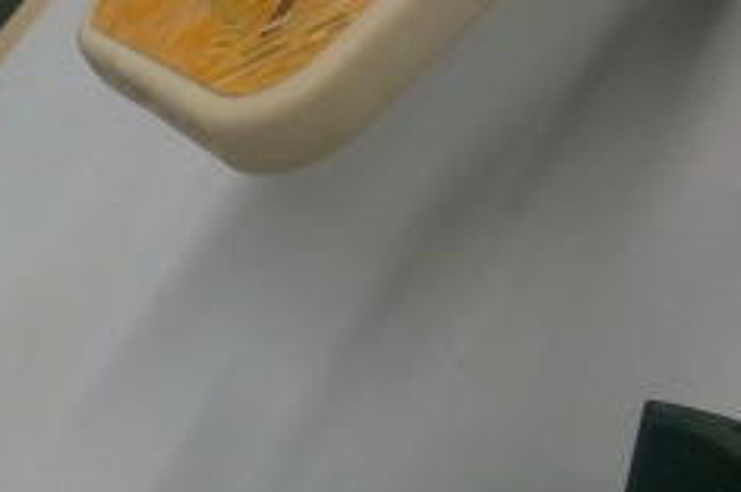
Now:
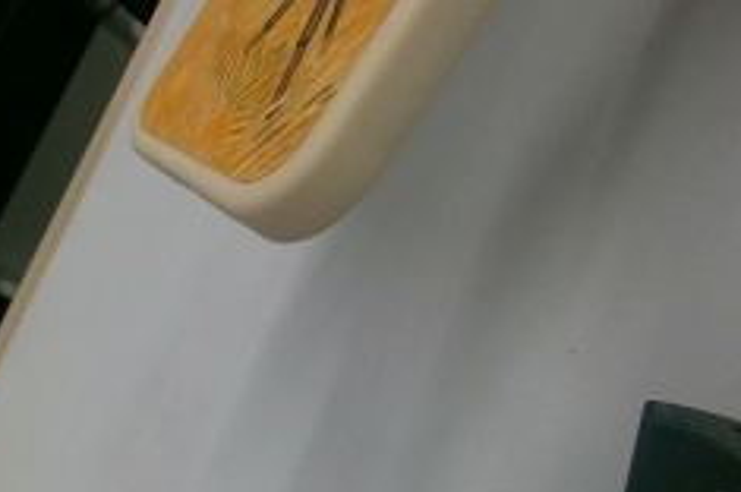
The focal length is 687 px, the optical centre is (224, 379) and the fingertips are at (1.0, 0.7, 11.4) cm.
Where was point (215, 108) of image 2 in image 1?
[195, 18]
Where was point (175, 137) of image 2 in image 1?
[138, 40]
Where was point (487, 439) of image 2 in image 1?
[371, 437]
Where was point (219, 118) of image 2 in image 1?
[199, 28]
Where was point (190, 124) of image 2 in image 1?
[160, 30]
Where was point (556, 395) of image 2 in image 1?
[442, 403]
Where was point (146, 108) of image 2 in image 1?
[100, 8]
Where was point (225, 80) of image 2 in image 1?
out of view
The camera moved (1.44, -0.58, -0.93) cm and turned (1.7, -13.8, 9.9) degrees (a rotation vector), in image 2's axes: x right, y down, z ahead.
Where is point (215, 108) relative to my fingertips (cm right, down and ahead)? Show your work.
Match in image 1: (195, 18)
Lens distortion: small
Without the rotation = (195, 18) rotated by (-1.7, 13.8, -9.9) degrees = (300, 37)
Disparity in x = 300 − 215 = 85 px
Pixels from centre = 300 − 224 = 76 px
Depth = (focal length × move right − pixels from centre × move ahead) ÷ disparity = (687 × 1.44 − 76 × (-0.93)) ÷ 85 = (989.28 − (-70.68)) ÷ 85 = 1059.96 ÷ 85 = 12.5 cm
Right of the camera = (x − centre x) × depth ÷ focal length = (215 − 224) × 12.5 ÷ 687 = -0.2 cm
Down from the camera = (y − centre y) × depth ÷ focal length = (108 − 379) × 12.5 ÷ 687 = -4.9 cm
Offset = (right, down, depth) − fingertips = (-0.2, -4.9, 12.5) − (1.0, 0.7, 11.4) = (-1.2, -5.6, 1.1) cm
Between the fingers? no
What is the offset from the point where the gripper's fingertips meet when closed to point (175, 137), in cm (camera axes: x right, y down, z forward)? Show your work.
Match in image 1: (138, 40)
Lens distortion: small
Without the rotation = (138, 40) rotated by (-1.7, 13.8, -9.9) degrees = (249, 74)
Disparity in x = 249 − 175 = 74 px
Pixels from centre = 249 − 224 = 25 px
Depth = (focal length × move right − pixels from centre × move ahead) ÷ disparity = (687 × 1.44 − 25 × (-0.93)) ÷ 74 = (989.28 − (-23.25)) ÷ 74 = 1012.53 ÷ 74 = 13.7 cm
Right of the camera = (x − centre x) × depth ÷ focal length = (175 − 224) × 13.7 ÷ 687 = -1.0 cm
Down from the camera = (y − centre y) × depth ÷ focal length = (137 − 379) × 13.7 ÷ 687 = -4.8 cm
Offset = (right, down, depth) − fingertips = (-1.0, -4.8, 13.7) − (1.0, 0.7, 11.4) = (-2.0, -5.5, 2.3) cm
Between the fingers? no
